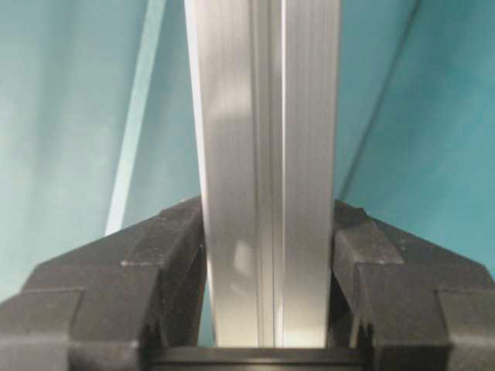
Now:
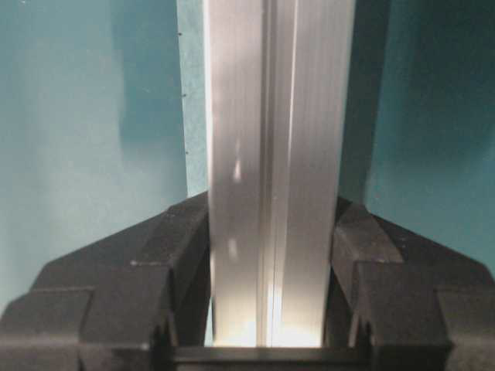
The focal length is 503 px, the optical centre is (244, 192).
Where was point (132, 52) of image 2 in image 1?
[125, 17]
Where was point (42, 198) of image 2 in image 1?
[67, 71]
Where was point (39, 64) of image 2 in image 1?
[84, 12]
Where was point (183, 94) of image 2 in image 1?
[142, 40]
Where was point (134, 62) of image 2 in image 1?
[125, 22]
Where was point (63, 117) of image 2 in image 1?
[88, 36]
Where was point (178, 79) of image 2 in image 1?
[141, 33]
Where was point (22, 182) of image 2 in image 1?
[60, 61]
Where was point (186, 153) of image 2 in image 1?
[137, 66]
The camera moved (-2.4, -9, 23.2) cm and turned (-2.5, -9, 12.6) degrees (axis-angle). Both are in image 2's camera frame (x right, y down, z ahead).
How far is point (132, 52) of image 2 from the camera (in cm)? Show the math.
In image 1: (125, 17)
Lens distortion: small
With the camera's turn undone = (125, 17) rotated by (2.5, 9, -12.6) degrees = (168, 19)
Parallax in x = 168 - 132 = 36 px
Pixels from centre = 168 - 244 = -76 px
Depth = (focal length × move right - pixels from centre × move ahead) / parallax = (503 × (-2.4) - (-76) × 23.2) / 36 = (-1207.2 - (-1763.2)) / 36 = 556 / 36 = 15.4 cm
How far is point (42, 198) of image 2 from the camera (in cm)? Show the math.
In image 1: (67, 71)
Lens distortion: small
With the camera's turn undone = (67, 71) rotated by (2.5, 9, -12.6) degrees = (127, 85)
Parallax in y = 85 - 198 = -113 px
Pixels from centre = 85 - 192 = -107 px
Depth = (focal length × move down - pixels from centre × move ahead) / parallax = (503 × (-9) - (-107) × 23.2) / (-113) = (-4527 - (-2482.4)) / (-113) = -2044.6 / (-113) = 18.1 cm
